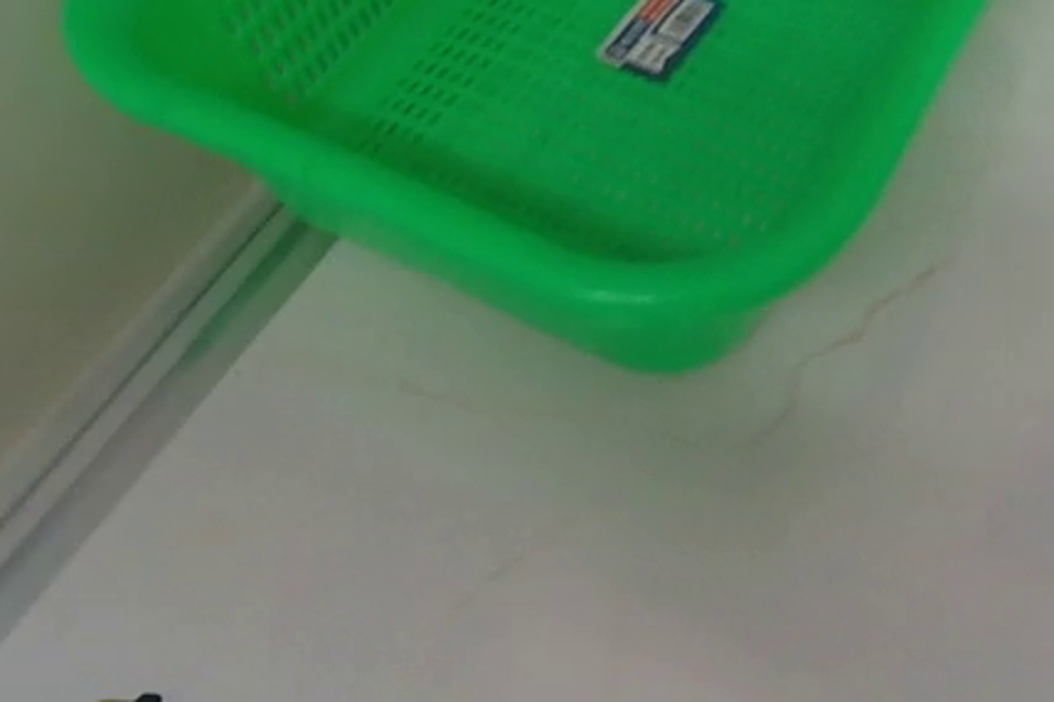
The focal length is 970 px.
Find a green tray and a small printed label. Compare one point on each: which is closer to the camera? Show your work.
Green tray: pixel (582, 304), depth ~ 23.8 cm
Small printed label: pixel (661, 23), depth ~ 40.7 cm
Comparison: 23.8 < 40.7
Closer to the camera: green tray
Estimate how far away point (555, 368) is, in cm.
33.5
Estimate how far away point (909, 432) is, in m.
0.315
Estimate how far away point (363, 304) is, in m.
0.354
